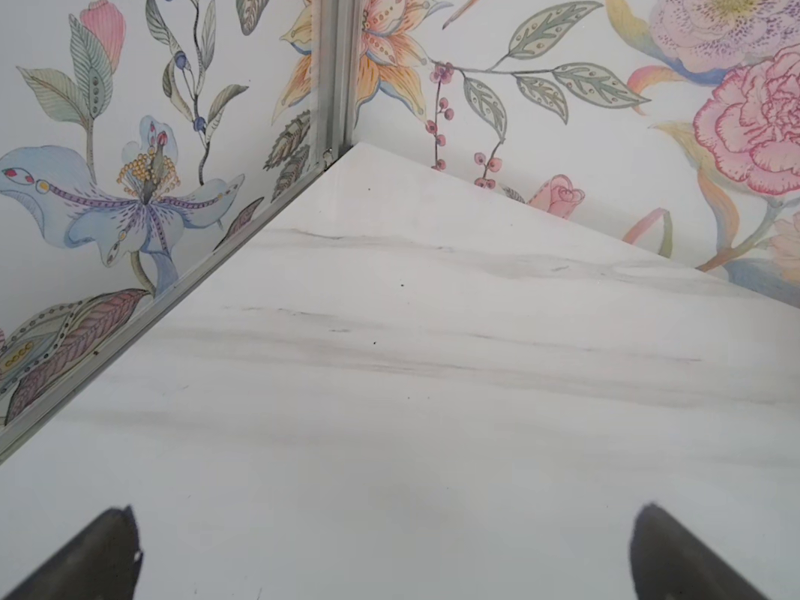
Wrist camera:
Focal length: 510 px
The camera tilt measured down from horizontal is 45°.
